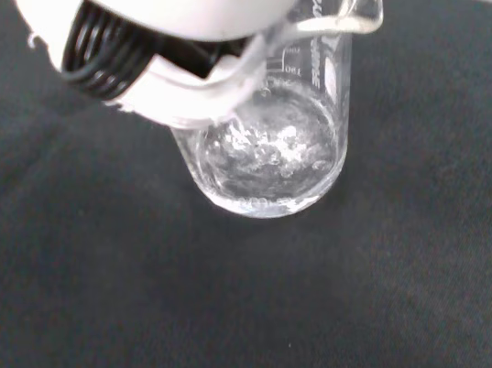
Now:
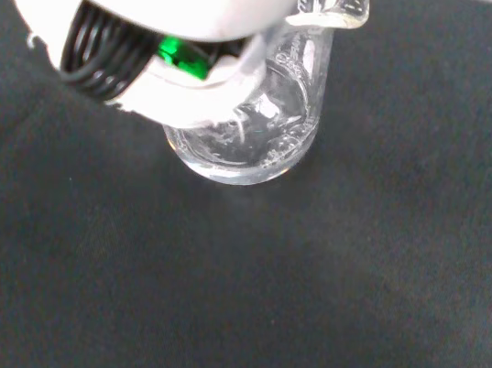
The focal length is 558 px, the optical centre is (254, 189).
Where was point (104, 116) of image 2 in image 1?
[114, 151]
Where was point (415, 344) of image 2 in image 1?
[447, 363]
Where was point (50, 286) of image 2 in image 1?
[60, 321]
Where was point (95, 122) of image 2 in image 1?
[105, 157]
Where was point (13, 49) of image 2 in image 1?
[27, 96]
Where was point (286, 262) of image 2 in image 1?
[301, 282]
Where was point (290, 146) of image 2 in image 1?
moved
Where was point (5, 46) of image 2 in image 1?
[20, 93]
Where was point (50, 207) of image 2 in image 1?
[61, 242]
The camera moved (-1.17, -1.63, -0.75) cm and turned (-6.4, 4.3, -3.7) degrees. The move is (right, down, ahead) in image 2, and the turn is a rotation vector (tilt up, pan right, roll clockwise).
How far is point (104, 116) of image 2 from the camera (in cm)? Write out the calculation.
In image 1: (114, 151)
Lens distortion: small
Corrected for the turn = (114, 151) rotated by (6.4, -4.3, 3.7) degrees = (71, 75)
Disparity in y = 75 - 116 = -41 px
Pixels from centre = 75 - 189 = -114 px
Depth = (focal length * move down - pixels from centre * move ahead) / disparity = (558 * (-1.63) - (-114) * (-0.75)) / (-41) = (-909.54 - 85.5) / (-41) = -995.04 / (-41) = 24.3 cm
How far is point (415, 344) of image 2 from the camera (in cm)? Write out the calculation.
In image 1: (447, 363)
Lens distortion: small
Corrected for the turn = (447, 363) rotated by (6.4, -4.3, 3.7) degrees = (387, 304)
Disparity in y = 304 - 344 = -40 px
Pixels from centre = 304 - 189 = 115 px
Depth = (focal length * move down - pixels from centre * move ahead) / disparity = (558 * (-1.63) - 115 * (-0.75)) / (-40) = (-909.54 - (-86.25)) / (-40) = -823.29 / (-40) = 20.6 cm
